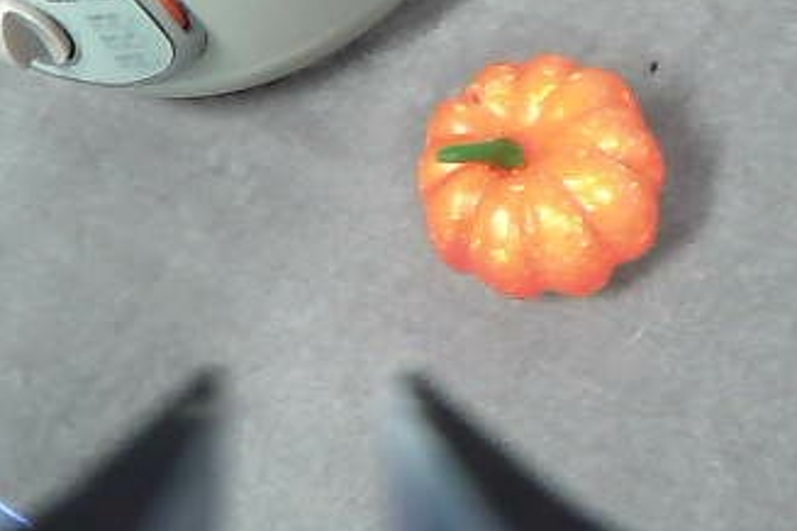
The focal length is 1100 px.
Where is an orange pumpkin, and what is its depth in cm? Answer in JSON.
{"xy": [542, 166], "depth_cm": 35.2}
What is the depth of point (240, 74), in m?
0.427
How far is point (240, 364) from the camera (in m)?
0.415
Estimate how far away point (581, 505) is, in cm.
35.4
